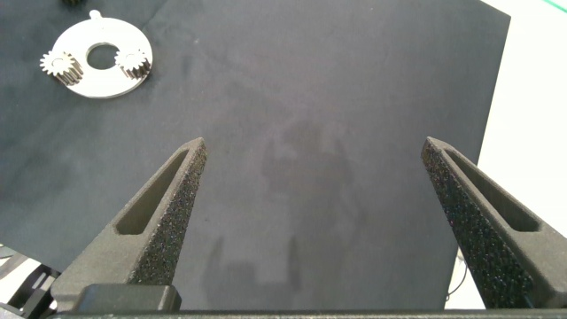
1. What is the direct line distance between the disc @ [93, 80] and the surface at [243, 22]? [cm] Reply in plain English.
In the real scene, the disc @ [93, 80] and the surface at [243, 22] are separated by 25.9 cm, point to point.
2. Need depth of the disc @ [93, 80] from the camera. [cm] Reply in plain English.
From the lens, the disc @ [93, 80] is about 42.6 cm away.
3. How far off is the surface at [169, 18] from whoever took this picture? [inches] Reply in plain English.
The distance from the camera to the surface at [169, 18] is 19.2 in.
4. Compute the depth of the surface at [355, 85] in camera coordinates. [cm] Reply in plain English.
The surface at [355, 85] appears at a camera distance of 50.9 cm.
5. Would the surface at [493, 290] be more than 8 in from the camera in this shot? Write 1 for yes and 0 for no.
0
